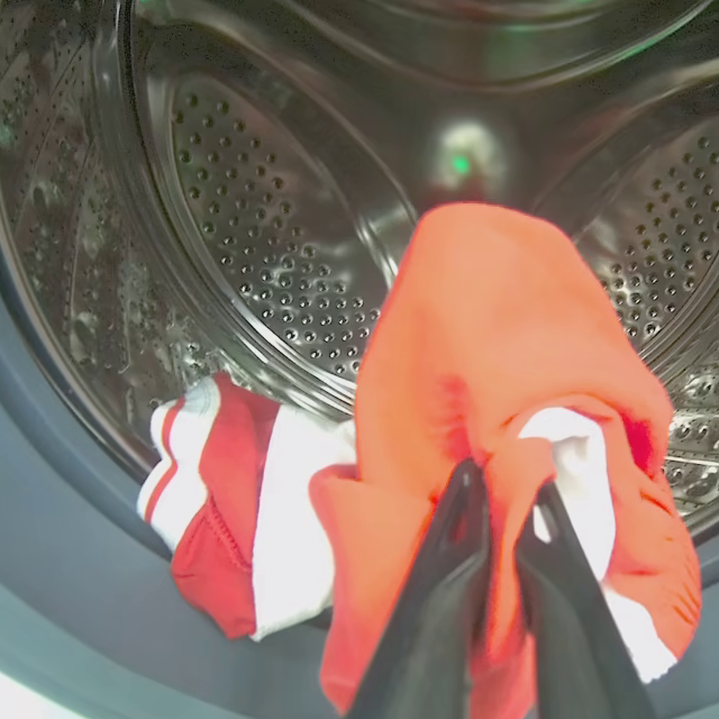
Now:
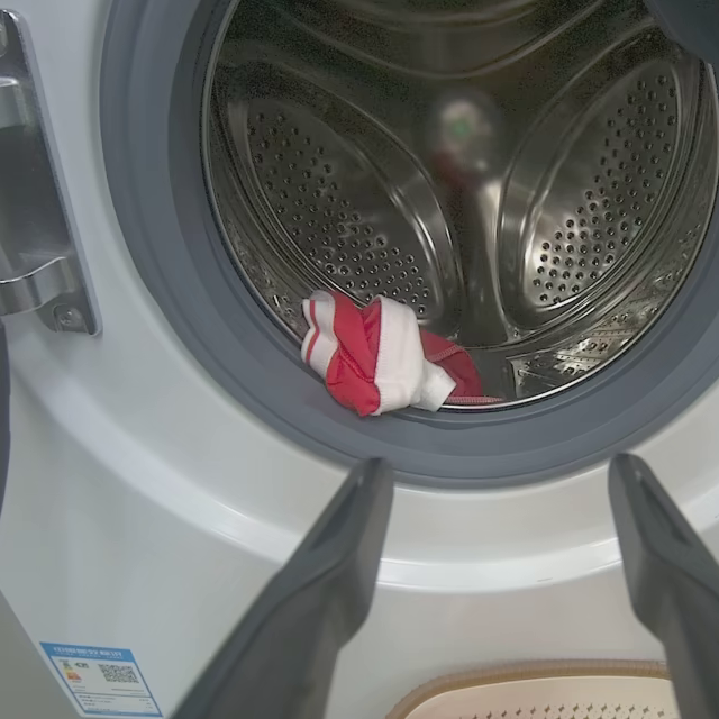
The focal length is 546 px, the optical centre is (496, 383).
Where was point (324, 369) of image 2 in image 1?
[174, 541]
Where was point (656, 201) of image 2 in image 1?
[702, 291]
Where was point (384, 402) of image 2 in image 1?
[267, 615]
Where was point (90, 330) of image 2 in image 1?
out of view
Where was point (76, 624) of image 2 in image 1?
out of view
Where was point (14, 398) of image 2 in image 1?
out of view
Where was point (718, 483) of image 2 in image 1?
out of view
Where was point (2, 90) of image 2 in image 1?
out of view
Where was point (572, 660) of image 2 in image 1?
out of view
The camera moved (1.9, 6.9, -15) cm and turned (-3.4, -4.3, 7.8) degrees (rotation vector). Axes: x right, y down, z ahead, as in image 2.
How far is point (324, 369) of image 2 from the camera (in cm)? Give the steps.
Same point in image 1: (174, 541)
Lens distortion: small
With the camera's turn undone = (174, 541) rotated by (3.4, 4.3, -7.8) degrees = (252, 538)
Parallax in y = 538 - 369 = 169 px
Pixels from centre = 538 - 383 = 155 px
Depth = (focal length * move down - pixels from centre * move ahead) / parallax = (546 * 6.9 - 155 * (-15)) / 169 = (3767.4 - (-2325)) / 169 = 6092.4 / 169 = 36.0 cm
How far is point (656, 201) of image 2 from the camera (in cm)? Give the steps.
Same point in image 1: (702, 291)
Lens distortion: small
With the camera's turn undone = (702, 291) rotated by (3.4, 4.3, -7.8) degrees = (736, 223)
Parallax in x = 736 - 656 = 80 px
Pixels from centre = 736 - 496 = 240 px
Depth = (focal length * move right - pixels from centre * move ahead) / parallax = (546 * 1.9 - 240 * (-15)) / 80 = (1037.4 - (-3600)) / 80 = 4637.4 / 80 = 58.0 cm
